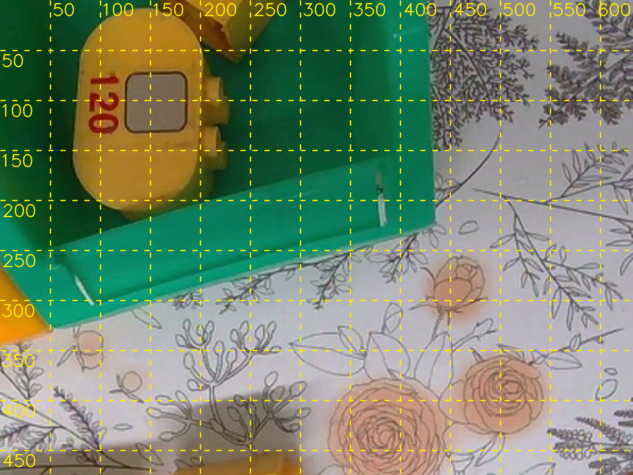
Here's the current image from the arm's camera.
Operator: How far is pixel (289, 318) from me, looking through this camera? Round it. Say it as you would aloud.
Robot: Twenty-two centimetres
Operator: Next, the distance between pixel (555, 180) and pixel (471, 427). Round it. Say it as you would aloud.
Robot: Nine centimetres
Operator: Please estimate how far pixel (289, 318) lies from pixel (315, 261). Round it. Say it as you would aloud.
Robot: Two centimetres
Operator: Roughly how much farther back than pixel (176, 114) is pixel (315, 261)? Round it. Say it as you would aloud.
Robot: Three centimetres
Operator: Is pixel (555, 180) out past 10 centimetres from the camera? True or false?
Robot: True
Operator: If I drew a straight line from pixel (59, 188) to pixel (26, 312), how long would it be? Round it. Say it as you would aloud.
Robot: Four centimetres
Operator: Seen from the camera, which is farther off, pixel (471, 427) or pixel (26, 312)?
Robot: Pixel (471, 427)
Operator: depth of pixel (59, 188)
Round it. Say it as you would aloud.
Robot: Twenty centimetres
